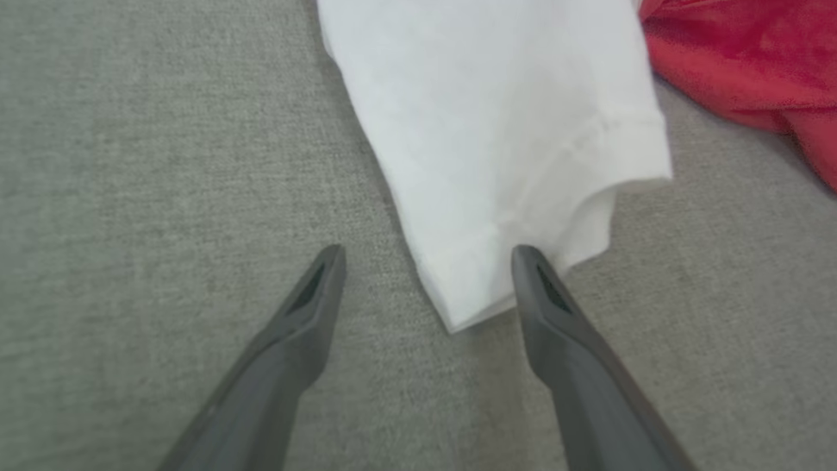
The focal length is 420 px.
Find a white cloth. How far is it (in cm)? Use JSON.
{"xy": [487, 47], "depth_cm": 10.2}
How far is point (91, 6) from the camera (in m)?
0.119
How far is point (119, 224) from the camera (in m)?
0.089
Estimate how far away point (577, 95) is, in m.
0.085
